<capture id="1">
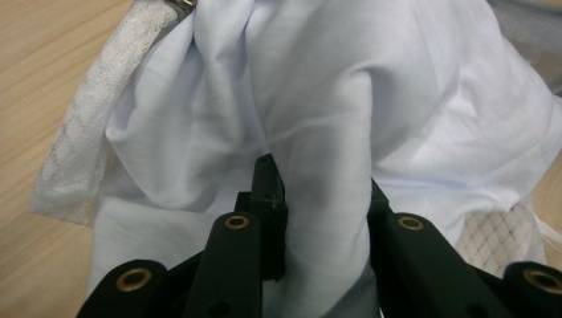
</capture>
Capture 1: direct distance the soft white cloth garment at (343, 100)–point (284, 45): 3.1 centimetres
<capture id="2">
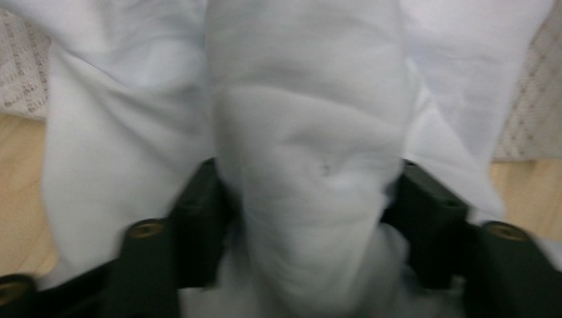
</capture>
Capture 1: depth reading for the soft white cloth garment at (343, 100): 7.4 centimetres
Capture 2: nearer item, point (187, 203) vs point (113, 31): Point (187, 203)
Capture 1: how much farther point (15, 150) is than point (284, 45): 6.2 centimetres
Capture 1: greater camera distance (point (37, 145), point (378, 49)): Point (37, 145)
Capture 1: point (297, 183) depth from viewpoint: 7.9 centimetres
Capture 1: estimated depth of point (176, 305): 6.1 centimetres
